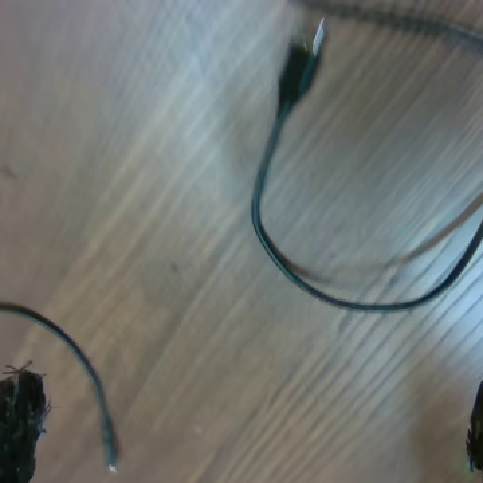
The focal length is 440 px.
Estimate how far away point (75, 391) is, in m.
0.32
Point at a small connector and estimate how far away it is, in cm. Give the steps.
Location: (307, 46)
Endpoints: (286, 108), (313, 28)
Span in pixels = sqrt((313 - 286)^2 + (108 - 28)^2) = 84 px
True span ≈ 4.0 cm
Depth = focal length * true span / span in pixels = 440 * 4.0 / 84 = 21.0 cm
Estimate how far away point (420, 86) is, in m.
0.22
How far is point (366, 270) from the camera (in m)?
0.27
